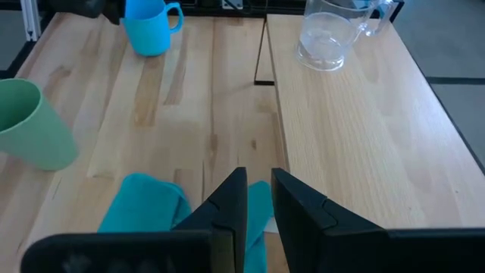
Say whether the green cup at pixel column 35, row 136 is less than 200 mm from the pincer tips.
No.
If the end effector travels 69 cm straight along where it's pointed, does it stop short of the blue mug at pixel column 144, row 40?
No.
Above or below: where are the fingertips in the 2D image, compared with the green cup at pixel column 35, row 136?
The fingertips appear below the green cup at pixel column 35, row 136 in the 2D image.
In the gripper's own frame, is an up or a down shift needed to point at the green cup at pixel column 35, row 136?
To aim directly at the green cup at pixel column 35, row 136, the end effector must shift, in its own frame, down.
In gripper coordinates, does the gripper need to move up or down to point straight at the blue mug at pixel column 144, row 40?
For pointing at the blue mug at pixel column 144, row 40, the required vertical shift in gripper coordinates is up.
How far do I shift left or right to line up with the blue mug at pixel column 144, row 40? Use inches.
Compared with the fingertips, the blue mug at pixel column 144, row 40 sits off to the side by 7.6 in to the left.
